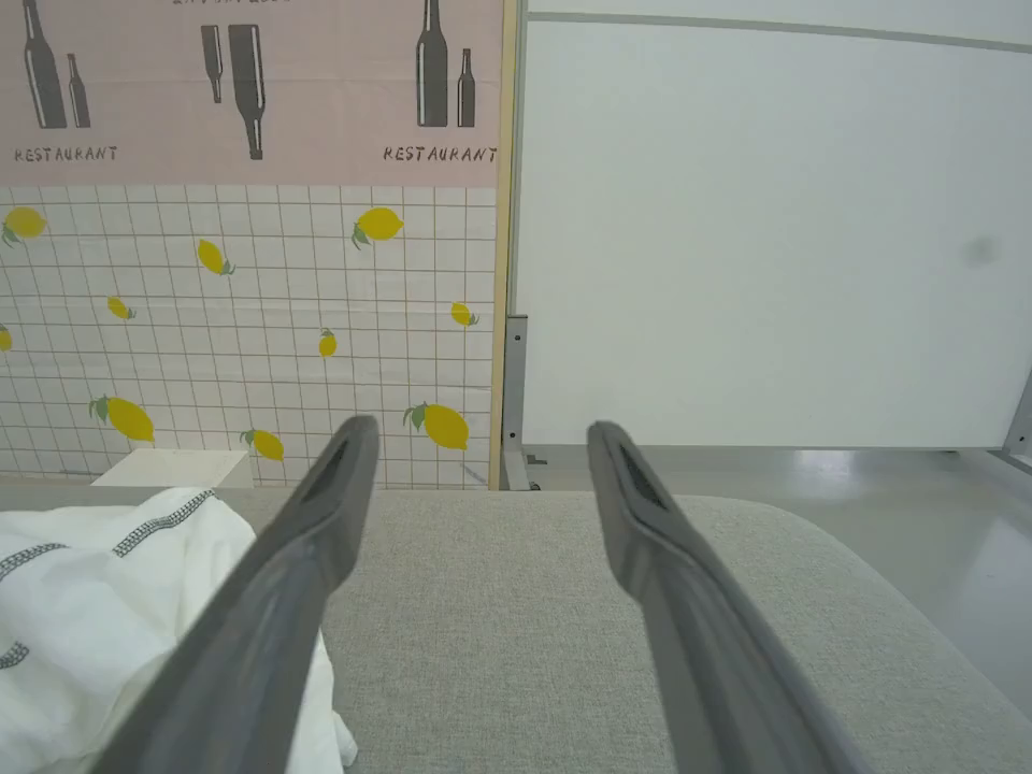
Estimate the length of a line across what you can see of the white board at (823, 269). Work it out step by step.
Actual size ≈ 79.5 cm
Edge pixels: (815, 446), (834, 36)
Apparent size = √((834 − 815)² + (446 − 36)²) = 410 px
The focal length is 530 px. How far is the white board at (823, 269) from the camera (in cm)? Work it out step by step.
Distance = focal length × actual size ÷ apparent size = 530 × 79.5 ÷ 410 = 102.8 cm
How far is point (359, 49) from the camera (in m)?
0.758
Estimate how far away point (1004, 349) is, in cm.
106.2
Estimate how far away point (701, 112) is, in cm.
92.7
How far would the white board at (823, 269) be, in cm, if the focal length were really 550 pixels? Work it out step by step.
Distance = focal length × actual size ÷ apparent size = 550 × 79.5 ÷ 410 = 106.6 cm
